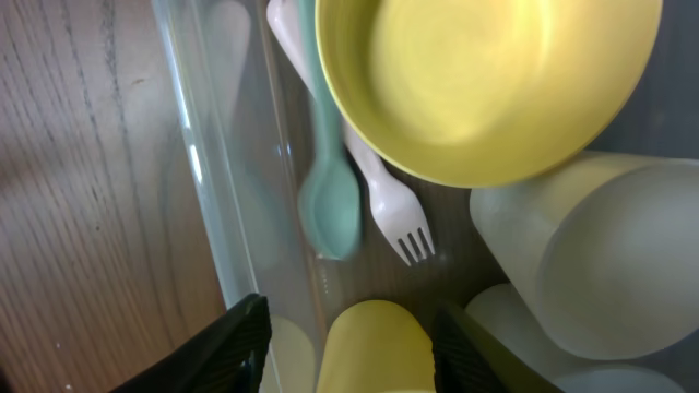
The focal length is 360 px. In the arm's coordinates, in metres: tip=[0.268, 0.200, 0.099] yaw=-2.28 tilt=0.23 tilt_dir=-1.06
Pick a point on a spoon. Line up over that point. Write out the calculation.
Spoon: at (329, 195)
Going straight down, the gripper lands at: (331, 213)
Error right in the image ~ -0.001 m
Error up in the image ~ 0.009 m
Image right, in the arm's axes = (cos(yaw), sin(yaw)) = (cos(-2.28), sin(-2.28)) = (-0.651, -0.759)
Image up, in the arm's axes = (-sin(yaw), cos(yaw)) = (0.759, -0.651)
Move = error right * image right + error up * image up = -0.001 * (-0.651, -0.759) + 0.009 * (0.759, -0.651) = (0.007, -0.005) m
Goal = tip + move = (0.268, 0.200) + (0.007, -0.005) = (0.275, 0.195) m
Length of the move = sqrt(0.007**2 + (-0.005)**2) = 0.009 m
Lined up before moving (within 0.02 m)? 0.009 < 0.02, so yes
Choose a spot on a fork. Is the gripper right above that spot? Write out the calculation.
Fork: at (397, 209)
Going straight down, the gripper lands at: (331, 213)
Error right in the image ~ 0.036 m
Error up in the image ~ 0.004 m
Image right, in the arm's axes = (cos(yaw), sin(yaw)) = (cos(-2.28), sin(-2.28)) = (-0.651, -0.759)
Image up, in the arm's axes = (-sin(yaw), cos(yaw)) = (0.759, -0.651)
Move = error right * image right + error up * image up = 0.036 * (-0.651, -0.759) + 0.004 * (0.759, -0.651) = (-0.020, -0.030) m
Goal = tip + move = (0.268, 0.200) + (-0.020, -0.030) = (0.248, 0.170) m
Length of the move = sqrt((-0.020)**2 + (-0.030)**2) = 0.036 m
Lined up (within 0.02 m)? 0.036 >= 0.02, so no
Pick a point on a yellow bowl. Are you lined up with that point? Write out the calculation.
Yellow bowl: at (482, 85)
Going straight down, the gripper lands at: (331, 213)
Error right in the image ~ 0.077 m
Error up in the image ~ 0.070 m
Image right, in the arm's axes = (cos(yaw), sin(yaw)) = (cos(-2.28), sin(-2.28)) = (-0.651, -0.759)
Image up, in the arm's axes = (-sin(yaw), cos(yaw)) = (0.759, -0.651)
Move = error right * image right + error up * image up = 0.077 * (-0.651, -0.759) + 0.070 * (0.759, -0.651) = (0.003, -0.104) m
Goal = tip + move = (0.268, 0.200) + (0.003, -0.104) = (0.271, 0.096) m
Length of the move = sqrt(0.003**2 + (-0.104)**2) = 0.104 m
Lined up (within 0.02 m)? 0.104 >= 0.02, so no
